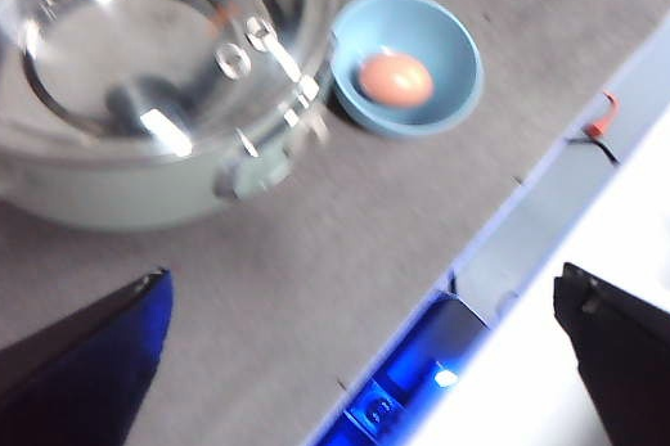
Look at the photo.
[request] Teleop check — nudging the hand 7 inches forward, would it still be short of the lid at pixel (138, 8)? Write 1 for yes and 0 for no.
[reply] 1
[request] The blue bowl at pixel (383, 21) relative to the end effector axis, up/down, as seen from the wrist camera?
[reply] 0.7 inches up
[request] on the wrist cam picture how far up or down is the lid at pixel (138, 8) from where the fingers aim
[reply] 1.3 inches up
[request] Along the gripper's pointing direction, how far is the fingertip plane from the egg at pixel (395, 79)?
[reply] about 13.1 inches
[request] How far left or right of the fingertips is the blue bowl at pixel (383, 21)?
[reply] 0.6 inches right
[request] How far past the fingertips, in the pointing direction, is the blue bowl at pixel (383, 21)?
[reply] about 14.0 inches
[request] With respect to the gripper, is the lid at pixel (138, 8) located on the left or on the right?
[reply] left
